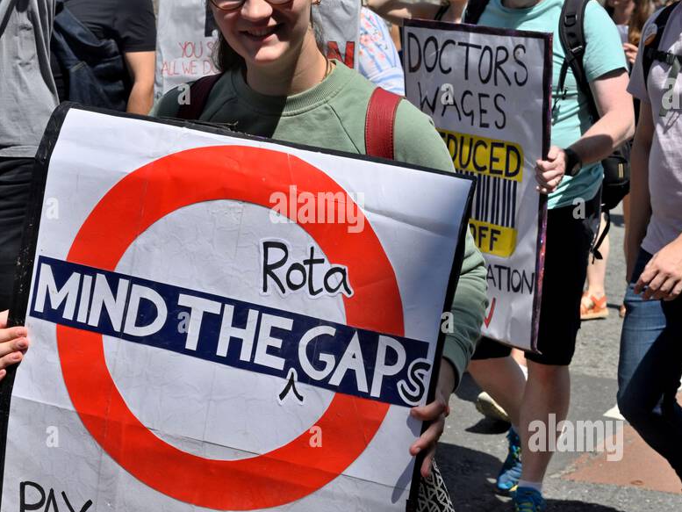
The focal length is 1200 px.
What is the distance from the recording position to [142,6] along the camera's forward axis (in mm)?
4544

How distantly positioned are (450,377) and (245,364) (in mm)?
371

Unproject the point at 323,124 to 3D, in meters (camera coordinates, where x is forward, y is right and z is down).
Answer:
(2.32, -0.03, -0.25)

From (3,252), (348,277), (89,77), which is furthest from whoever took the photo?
(89,77)

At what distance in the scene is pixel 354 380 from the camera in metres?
2.08

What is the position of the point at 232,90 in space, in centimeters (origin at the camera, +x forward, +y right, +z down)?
(246, -22, -34)

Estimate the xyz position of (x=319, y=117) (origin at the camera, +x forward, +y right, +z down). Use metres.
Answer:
(2.33, -0.04, -0.27)

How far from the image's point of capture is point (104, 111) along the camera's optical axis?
2.21 meters

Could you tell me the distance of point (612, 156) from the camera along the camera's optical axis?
15.7 ft

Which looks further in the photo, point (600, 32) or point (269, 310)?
point (600, 32)

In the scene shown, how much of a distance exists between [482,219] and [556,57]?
0.65 m

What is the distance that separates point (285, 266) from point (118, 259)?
32 centimetres

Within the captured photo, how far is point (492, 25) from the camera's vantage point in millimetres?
4516

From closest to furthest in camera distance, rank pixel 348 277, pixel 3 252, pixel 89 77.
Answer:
1. pixel 348 277
2. pixel 3 252
3. pixel 89 77

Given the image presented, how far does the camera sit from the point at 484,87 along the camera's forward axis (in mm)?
4383

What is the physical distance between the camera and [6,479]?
2238mm

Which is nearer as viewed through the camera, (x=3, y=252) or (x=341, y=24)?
(x=3, y=252)

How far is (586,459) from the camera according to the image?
5100mm

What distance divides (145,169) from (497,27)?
2.48m

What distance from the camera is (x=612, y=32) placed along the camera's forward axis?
14.1 ft

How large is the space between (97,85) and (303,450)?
2.47m

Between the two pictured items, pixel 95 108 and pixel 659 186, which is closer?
pixel 95 108

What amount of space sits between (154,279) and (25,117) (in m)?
1.46
